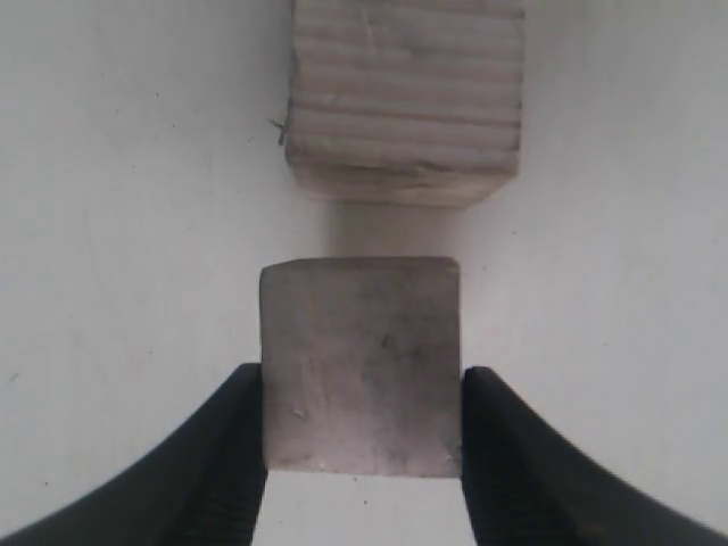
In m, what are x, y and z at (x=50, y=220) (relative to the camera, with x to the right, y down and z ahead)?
(-0.092, -0.009, 0.167)

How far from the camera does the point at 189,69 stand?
170mm

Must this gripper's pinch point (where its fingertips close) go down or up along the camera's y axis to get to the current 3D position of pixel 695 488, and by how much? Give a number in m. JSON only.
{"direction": "down", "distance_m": 0.035}

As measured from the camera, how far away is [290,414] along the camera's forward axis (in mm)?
108

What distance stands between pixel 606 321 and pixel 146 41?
0.16 meters

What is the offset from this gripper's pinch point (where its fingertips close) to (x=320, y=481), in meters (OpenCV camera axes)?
(-0.014, 0.033, 0.042)

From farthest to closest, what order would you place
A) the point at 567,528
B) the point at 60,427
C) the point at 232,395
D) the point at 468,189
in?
1. the point at 60,427
2. the point at 468,189
3. the point at 232,395
4. the point at 567,528

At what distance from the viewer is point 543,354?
165 mm

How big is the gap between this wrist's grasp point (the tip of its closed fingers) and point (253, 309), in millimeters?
59

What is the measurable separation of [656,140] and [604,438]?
90 millimetres

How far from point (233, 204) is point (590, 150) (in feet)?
0.36

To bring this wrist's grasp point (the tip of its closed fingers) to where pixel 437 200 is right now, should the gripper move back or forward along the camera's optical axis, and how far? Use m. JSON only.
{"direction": "forward", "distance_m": 0.036}

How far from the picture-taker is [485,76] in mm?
121

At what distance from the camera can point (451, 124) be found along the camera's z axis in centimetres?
12.0

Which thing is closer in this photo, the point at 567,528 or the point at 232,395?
the point at 567,528

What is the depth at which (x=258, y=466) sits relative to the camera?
0.11 m

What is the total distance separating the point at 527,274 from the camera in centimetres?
16.7

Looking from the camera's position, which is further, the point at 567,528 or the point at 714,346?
the point at 714,346

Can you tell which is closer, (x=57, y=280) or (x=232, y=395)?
(x=232, y=395)

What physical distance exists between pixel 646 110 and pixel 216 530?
0.531 feet

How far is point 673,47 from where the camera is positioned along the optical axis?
0.566ft

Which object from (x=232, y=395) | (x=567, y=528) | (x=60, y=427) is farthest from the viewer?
(x=60, y=427)

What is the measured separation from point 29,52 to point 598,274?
183 mm

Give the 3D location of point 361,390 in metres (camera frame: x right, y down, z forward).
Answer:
(0.000, 0.027, 0.107)

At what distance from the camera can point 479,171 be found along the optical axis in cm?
12.1

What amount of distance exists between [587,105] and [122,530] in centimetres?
16.2

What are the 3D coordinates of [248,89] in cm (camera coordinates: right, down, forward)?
(-3.4, -4.9, 17.0)
